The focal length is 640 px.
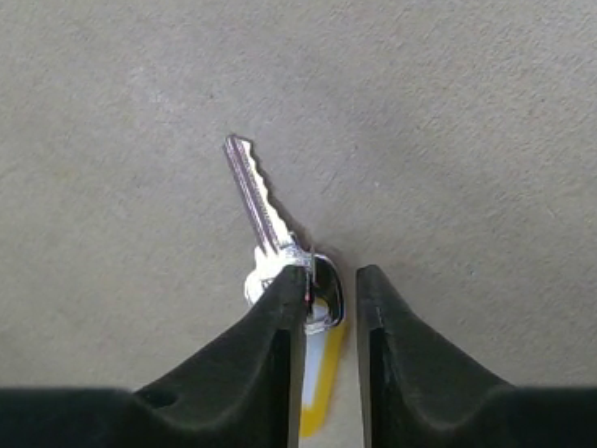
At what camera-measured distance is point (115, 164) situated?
0.565ft

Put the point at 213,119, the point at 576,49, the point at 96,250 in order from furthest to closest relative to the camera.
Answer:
the point at 96,250, the point at 213,119, the point at 576,49

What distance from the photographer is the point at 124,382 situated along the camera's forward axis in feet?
0.63

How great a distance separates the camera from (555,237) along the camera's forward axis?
143 mm

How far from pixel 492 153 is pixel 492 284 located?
1.25 inches

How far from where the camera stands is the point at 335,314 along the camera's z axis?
6.38 inches

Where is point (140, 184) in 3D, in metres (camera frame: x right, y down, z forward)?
(-0.042, -0.011, 0.172)

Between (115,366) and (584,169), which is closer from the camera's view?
(584,169)

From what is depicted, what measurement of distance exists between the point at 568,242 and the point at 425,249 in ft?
0.11

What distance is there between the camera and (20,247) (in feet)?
0.62

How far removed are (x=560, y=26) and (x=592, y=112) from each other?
0.02 meters

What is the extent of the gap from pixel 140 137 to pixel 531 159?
9.8 cm

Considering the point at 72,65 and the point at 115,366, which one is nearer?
the point at 72,65

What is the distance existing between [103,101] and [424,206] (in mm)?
87

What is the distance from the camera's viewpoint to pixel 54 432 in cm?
3.4

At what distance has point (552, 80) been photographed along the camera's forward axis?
0.13 metres

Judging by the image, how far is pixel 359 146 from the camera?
0.496 feet

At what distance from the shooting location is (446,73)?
0.462 ft

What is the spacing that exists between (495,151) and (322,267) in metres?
0.05

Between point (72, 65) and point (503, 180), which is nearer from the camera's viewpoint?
point (503, 180)

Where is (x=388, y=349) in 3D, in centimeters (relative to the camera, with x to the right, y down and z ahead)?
(1.3, 1.8, 9.3)

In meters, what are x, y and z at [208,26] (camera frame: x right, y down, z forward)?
(-0.022, -0.048, 0.155)

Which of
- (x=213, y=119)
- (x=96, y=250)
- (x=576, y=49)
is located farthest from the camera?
(x=96, y=250)
